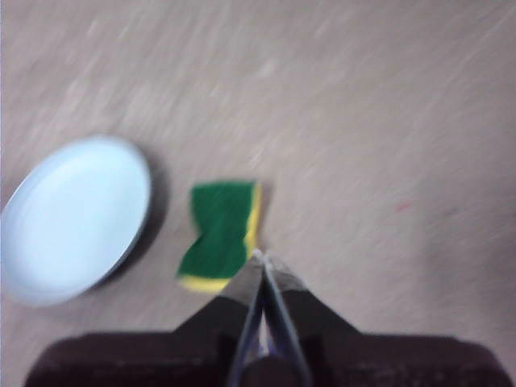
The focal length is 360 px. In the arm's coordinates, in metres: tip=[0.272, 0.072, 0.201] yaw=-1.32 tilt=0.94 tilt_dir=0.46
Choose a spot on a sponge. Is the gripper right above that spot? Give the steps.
Sponge: at (224, 205)
Where the gripper would land: (326, 344)
Error right in the picture: about -0.082 m
Error up in the picture: about 0.117 m
Picture right, in the arm's axes = (cos(yaw), sin(yaw)) = (cos(-1.32), sin(-1.32)) = (0.248, -0.969)
Picture up, in the arm's axes = (-sin(yaw), cos(yaw)) = (0.969, 0.248)
Move = error right * picture right + error up * picture up = -0.082 * (0.248, -0.969) + 0.117 * (0.969, 0.248) = (0.093, 0.108) m
Target = tip + move = (0.272, 0.072) + (0.093, 0.108) = (0.365, 0.180) m
Length of the move = sqrt(0.093^2 + 0.108^2) = 0.143 m
Lined up (within 0.02 m)? 0.143 >= 0.02, so no
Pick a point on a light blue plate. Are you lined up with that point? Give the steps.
Light blue plate: at (74, 217)
Where the gripper would land: (326, 344)
Error right in the picture: about -0.280 m
Error up in the picture: about 0.145 m
Picture right, in the arm's axes = (cos(yaw), sin(yaw)) = (cos(-1.32), sin(-1.32)) = (0.248, -0.969)
Picture up, in the arm's axes = (-sin(yaw), cos(yaw)) = (0.969, 0.248)
Move = error right * picture right + error up * picture up = -0.280 * (0.248, -0.969) + 0.145 * (0.969, 0.248) = (0.071, 0.307) m
Target = tip + move = (0.272, 0.072) + (0.071, 0.307) = (0.343, 0.379) m
Length of the move = sqrt(0.071^2 + 0.307^2) = 0.315 m
Lined up (within 0.02 m)? 0.315 >= 0.02, so no
